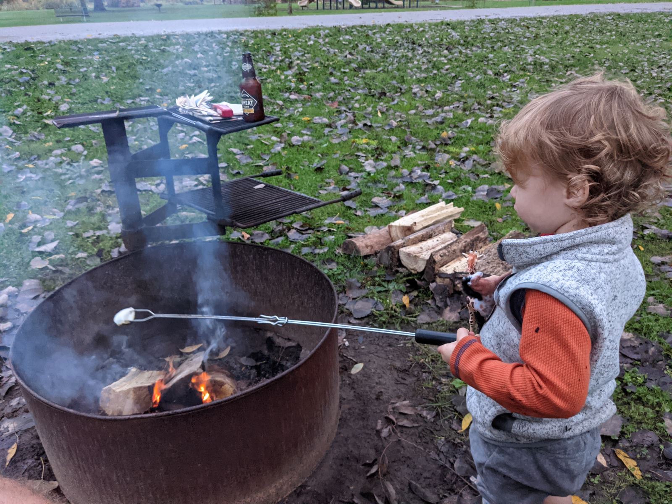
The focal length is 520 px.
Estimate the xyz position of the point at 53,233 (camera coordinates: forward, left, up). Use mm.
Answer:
(4559, 2494, 165)

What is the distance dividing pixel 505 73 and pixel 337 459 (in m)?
8.44

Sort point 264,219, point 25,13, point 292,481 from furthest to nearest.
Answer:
1. point 25,13
2. point 264,219
3. point 292,481

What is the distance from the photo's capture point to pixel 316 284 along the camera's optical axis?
289 cm

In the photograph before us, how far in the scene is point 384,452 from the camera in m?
2.70

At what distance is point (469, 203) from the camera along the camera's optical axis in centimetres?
505

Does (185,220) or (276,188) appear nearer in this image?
(276,188)

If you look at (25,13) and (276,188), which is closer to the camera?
(276,188)

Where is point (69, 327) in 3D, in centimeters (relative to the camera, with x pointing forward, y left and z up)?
(279, 145, -41)

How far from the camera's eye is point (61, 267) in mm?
4133

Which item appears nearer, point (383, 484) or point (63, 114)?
point (383, 484)

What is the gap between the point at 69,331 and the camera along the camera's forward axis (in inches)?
110

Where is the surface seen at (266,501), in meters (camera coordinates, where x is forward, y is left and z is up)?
(2.36, 0.32, -1.14)

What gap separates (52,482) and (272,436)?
4.05ft

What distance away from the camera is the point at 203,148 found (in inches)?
247

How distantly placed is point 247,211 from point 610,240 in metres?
2.08

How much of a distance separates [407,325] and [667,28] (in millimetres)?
14508

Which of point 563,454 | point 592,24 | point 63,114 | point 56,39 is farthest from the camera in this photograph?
point 592,24

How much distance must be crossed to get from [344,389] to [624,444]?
1.52 metres

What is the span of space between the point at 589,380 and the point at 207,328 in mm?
2433

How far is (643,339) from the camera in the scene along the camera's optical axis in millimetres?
3367

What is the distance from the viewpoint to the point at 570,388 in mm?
1408

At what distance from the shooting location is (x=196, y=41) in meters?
11.1
